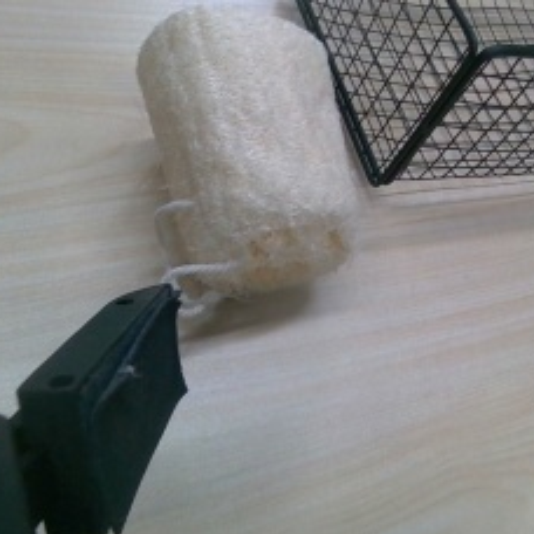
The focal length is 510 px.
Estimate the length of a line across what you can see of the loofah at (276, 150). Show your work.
Real size ~ 5.7 cm
Endpoints: (162, 165), (346, 142)
Size in pixels = sqrt((346 - 162)**2 + (165 - 142)**2) = 185 px
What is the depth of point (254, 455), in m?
0.163
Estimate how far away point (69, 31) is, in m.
0.211
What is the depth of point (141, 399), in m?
0.081
